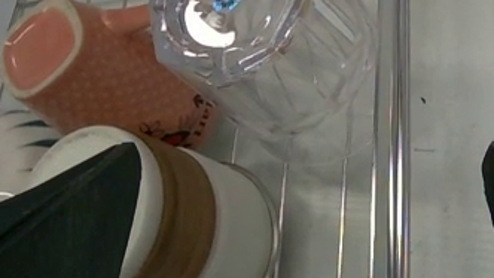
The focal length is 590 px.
1. Which is horizontally closer to the image's right edge, the brown-and-cream cup at x=206, y=235 or the pink mug at x=87, y=70?
[1] the brown-and-cream cup
[2] the pink mug
[1]
2. If the picture were mirrored vertically, on which side of the brown-and-cream cup at x=206, y=235 would the pink mug at x=87, y=70 show up, right or left?
[1] right
[2] left
[2]
